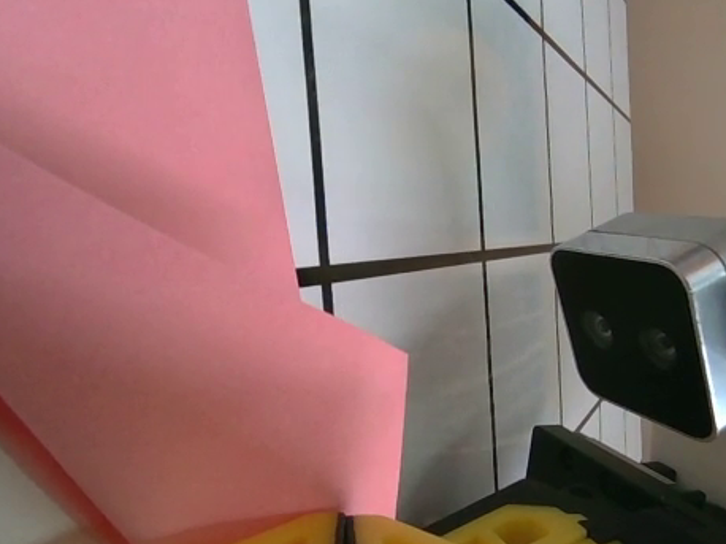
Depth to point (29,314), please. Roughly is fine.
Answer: 7 cm.
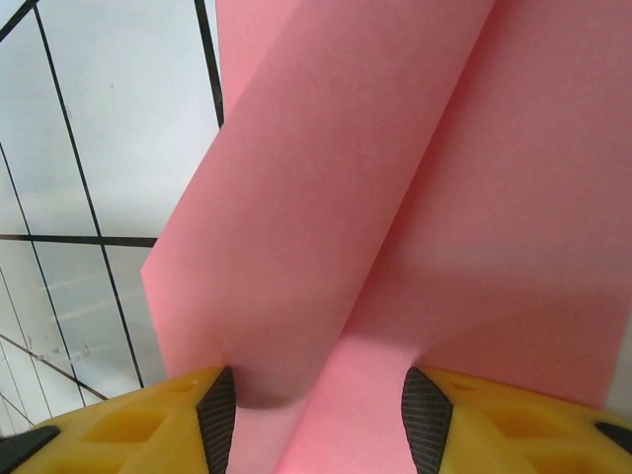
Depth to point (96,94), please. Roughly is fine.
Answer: 14 cm.
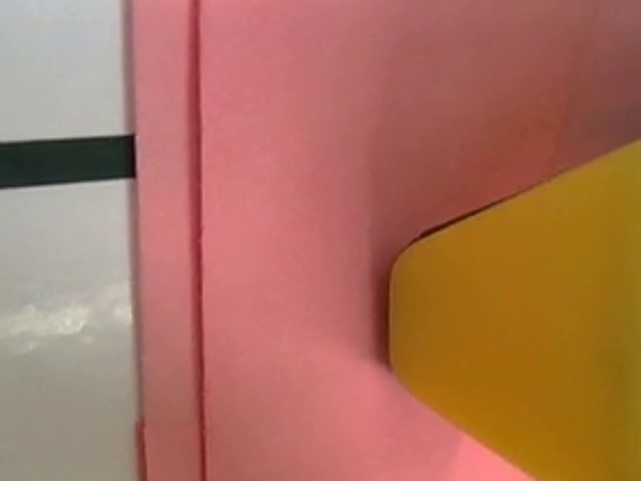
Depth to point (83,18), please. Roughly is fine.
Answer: 8 cm.
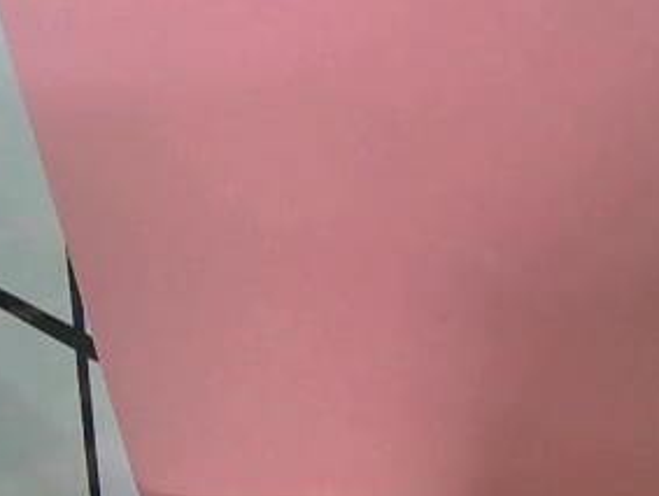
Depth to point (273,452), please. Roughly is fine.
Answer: 12 cm.
